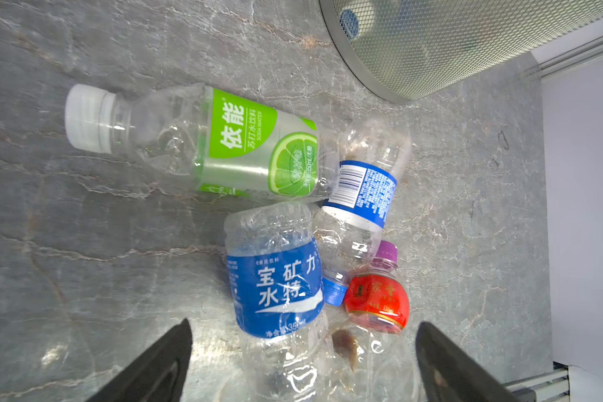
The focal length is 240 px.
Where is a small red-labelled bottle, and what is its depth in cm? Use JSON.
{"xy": [377, 298], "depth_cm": 20.3}
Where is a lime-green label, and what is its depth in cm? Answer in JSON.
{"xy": [261, 149], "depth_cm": 14.7}
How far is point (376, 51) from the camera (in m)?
0.242
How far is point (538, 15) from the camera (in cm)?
17.2
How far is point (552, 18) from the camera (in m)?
0.173
